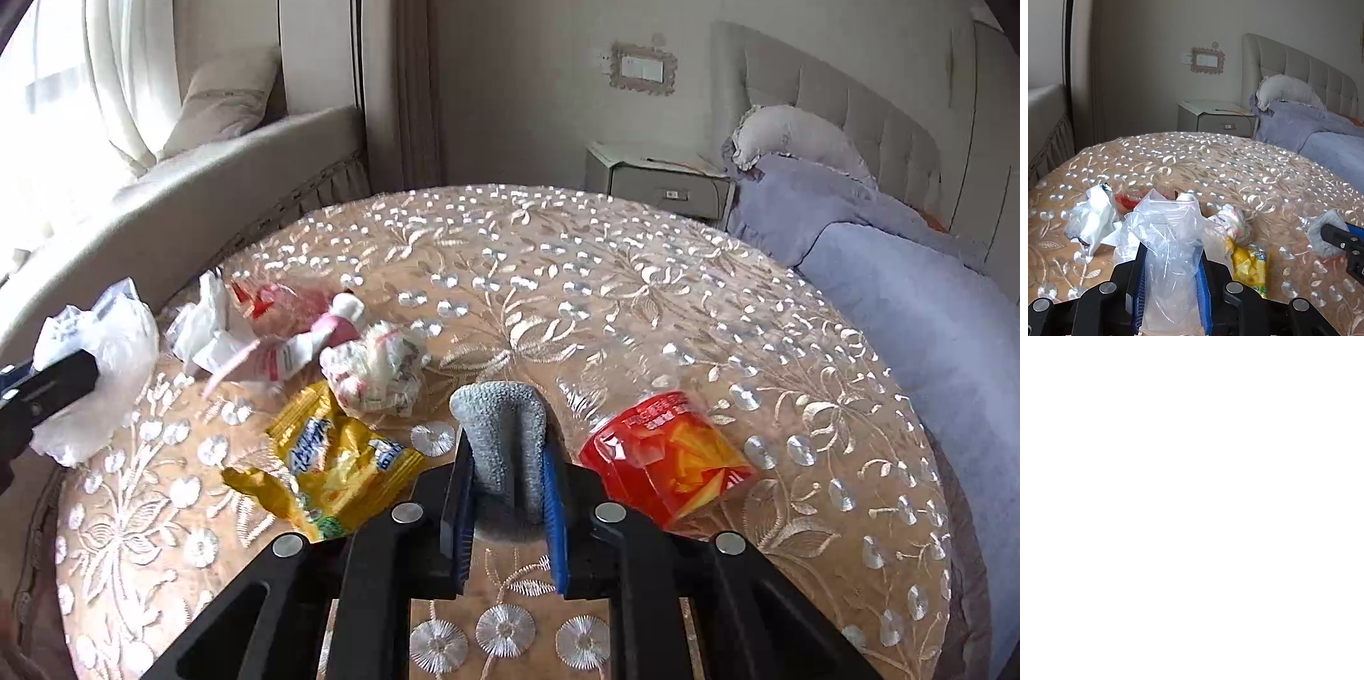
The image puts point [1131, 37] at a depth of 1.3 meters.
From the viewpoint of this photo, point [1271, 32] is 1.6 meters away.
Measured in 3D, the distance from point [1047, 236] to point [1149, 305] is 0.2 meters.
